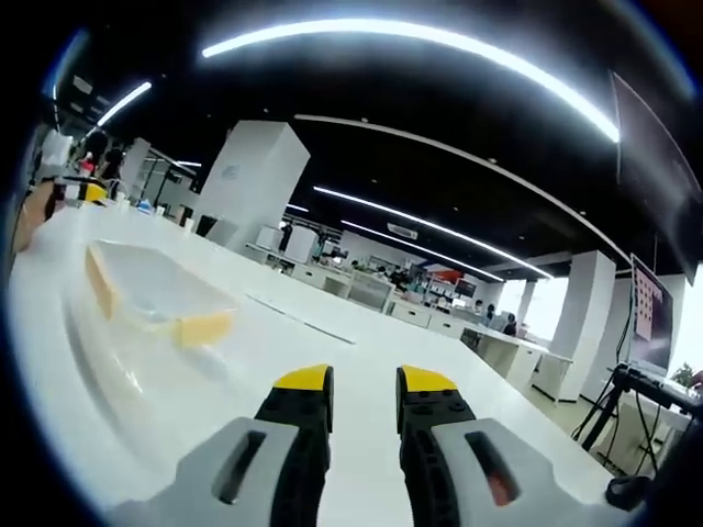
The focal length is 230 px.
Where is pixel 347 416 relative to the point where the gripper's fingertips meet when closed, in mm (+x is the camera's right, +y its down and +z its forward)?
(-28, 107, 85)

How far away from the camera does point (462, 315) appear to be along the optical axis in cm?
385.5

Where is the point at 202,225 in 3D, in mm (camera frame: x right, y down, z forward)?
(-2089, -535, 2459)

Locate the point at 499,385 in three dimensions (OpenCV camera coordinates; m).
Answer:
(0.339, 0.298, 0.452)

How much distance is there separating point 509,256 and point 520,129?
335.6 centimetres

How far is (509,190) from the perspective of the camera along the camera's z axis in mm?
2602

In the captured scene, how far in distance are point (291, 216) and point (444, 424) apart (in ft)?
17.287

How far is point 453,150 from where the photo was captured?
2.232 m

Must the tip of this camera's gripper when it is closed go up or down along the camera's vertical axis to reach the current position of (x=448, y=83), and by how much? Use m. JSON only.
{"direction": "up", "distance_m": 1.708}

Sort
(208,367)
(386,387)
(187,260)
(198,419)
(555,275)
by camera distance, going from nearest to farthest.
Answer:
(198,419) < (208,367) < (386,387) < (187,260) < (555,275)

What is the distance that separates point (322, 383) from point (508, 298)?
5.544 metres

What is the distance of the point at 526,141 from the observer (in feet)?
5.514

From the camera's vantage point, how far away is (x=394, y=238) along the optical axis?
187.26 inches

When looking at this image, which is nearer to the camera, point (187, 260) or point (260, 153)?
point (187, 260)

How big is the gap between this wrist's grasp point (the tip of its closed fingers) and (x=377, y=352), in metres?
0.376

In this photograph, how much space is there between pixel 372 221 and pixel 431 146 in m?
2.307

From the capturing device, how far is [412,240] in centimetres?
470.3

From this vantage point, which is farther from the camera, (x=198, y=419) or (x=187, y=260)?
(x=187, y=260)

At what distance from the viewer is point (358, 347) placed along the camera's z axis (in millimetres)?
472

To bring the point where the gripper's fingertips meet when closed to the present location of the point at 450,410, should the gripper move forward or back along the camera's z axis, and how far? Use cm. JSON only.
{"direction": "back", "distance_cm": 5.7}

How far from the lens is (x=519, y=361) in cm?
214.0

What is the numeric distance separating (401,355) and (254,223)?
3019 millimetres

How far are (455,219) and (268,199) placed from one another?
3.314 meters

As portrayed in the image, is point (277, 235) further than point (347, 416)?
Yes

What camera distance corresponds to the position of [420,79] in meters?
1.581

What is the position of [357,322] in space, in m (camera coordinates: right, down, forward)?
(-0.018, 0.175, 0.716)

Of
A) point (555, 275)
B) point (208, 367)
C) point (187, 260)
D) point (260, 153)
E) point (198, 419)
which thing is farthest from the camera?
point (555, 275)
